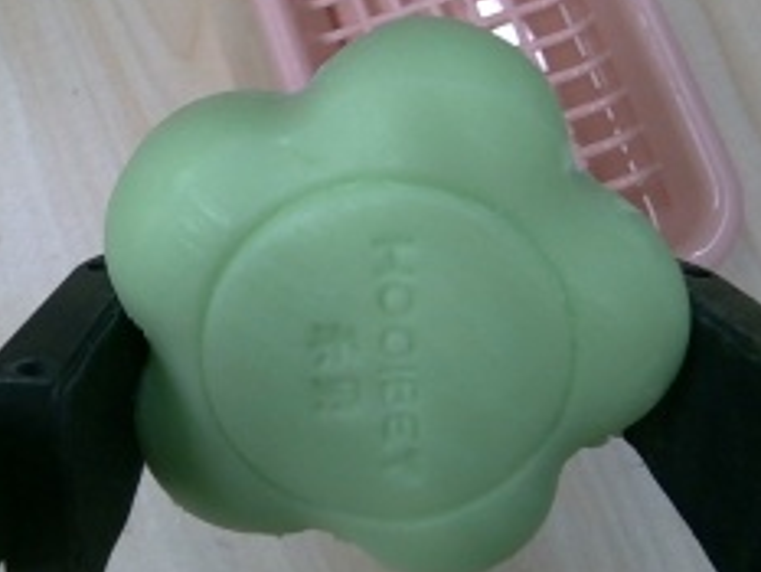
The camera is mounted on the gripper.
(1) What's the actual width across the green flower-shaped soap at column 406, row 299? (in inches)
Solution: 2.2in
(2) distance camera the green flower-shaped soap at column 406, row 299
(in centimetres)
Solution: 6.8cm
